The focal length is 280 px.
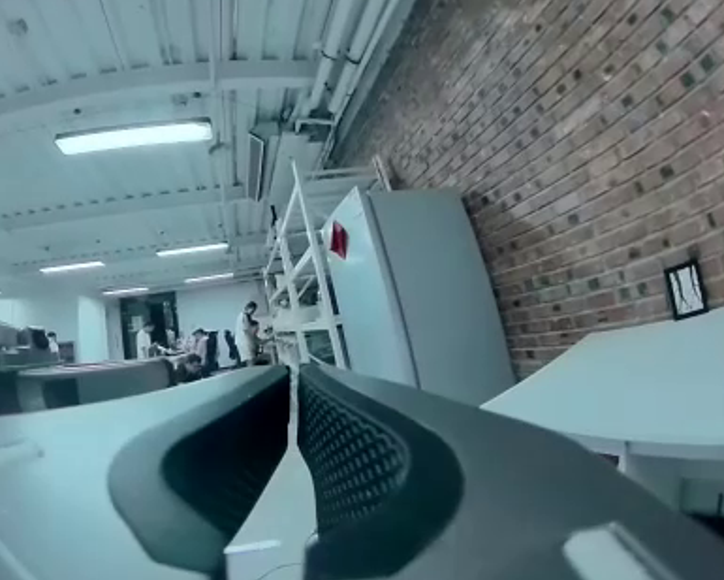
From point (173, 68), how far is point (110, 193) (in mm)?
2020

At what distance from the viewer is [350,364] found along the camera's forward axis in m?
1.50

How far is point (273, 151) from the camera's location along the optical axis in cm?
230.7

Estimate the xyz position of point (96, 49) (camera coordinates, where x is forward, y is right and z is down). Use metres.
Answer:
(0.871, -1.620, -1.464)

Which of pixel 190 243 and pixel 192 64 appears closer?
pixel 192 64

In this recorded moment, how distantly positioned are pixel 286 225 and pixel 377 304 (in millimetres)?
1357

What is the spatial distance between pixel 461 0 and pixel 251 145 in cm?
197.8

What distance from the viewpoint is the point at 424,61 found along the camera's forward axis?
127.5 centimetres

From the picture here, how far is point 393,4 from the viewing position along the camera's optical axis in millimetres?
1058

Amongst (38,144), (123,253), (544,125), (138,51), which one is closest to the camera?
(544,125)

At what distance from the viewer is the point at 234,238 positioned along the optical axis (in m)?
3.62

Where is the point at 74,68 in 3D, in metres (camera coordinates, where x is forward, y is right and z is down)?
(0.890, -1.863, -1.404)

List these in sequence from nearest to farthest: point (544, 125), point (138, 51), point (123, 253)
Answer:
point (544, 125), point (138, 51), point (123, 253)

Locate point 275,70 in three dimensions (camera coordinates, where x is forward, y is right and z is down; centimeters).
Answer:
(155.8, -55.3, -153.5)

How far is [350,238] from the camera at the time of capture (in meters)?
1.22

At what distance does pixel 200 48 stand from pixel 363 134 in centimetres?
138.3

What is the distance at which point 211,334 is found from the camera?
3.96m

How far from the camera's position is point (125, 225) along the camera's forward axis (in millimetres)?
2827

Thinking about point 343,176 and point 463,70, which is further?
point 343,176

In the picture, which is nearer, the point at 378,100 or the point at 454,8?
the point at 454,8

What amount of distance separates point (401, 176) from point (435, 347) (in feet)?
3.80

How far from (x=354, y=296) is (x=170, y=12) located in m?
1.97

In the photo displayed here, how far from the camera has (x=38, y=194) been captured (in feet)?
5.86
